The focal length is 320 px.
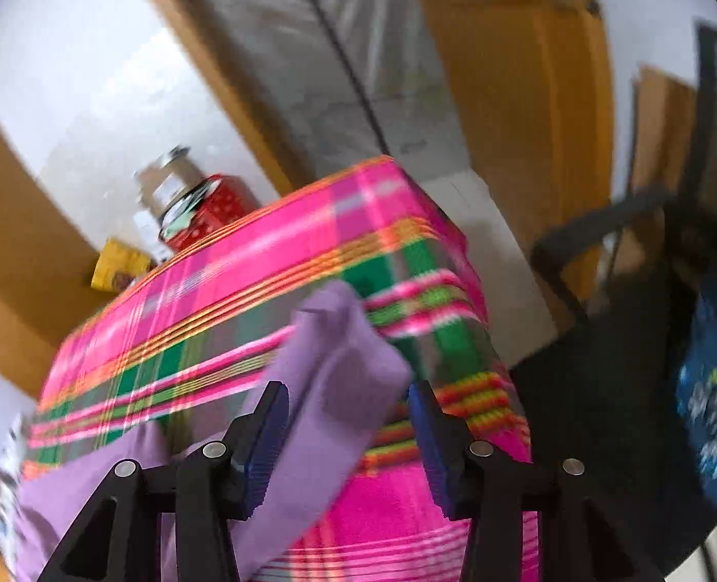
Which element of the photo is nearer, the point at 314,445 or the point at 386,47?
the point at 314,445

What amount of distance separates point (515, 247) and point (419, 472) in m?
1.168

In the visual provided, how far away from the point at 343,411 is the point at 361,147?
1.424 metres

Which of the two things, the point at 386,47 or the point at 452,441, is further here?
the point at 386,47

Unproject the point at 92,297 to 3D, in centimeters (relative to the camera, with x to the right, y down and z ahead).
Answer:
(-122.6, 1.2, 107.7)

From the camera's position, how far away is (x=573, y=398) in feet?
1.149

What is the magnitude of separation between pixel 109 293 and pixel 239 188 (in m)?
0.866

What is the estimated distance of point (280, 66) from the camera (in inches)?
40.91

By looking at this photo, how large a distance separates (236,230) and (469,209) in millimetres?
1202

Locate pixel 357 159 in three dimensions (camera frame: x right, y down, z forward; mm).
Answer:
(-4, -624, 1405)

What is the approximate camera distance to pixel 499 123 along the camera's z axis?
2.576 ft

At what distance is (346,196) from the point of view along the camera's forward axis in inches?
12.03

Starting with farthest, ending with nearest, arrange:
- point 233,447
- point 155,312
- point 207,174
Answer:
point 207,174 > point 155,312 > point 233,447

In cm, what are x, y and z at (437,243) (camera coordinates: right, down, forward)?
(5.7, -3.4, 22.3)

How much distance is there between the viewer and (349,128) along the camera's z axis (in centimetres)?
129.5

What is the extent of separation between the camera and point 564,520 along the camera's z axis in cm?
4.5

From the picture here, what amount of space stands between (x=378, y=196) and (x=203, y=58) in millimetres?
995

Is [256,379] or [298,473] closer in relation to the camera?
[298,473]

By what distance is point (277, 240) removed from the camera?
11.91 inches

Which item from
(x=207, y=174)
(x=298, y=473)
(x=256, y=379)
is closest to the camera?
(x=298, y=473)

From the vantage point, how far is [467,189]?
1.419 metres

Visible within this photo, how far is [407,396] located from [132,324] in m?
0.369

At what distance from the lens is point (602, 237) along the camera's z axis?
31.7cm
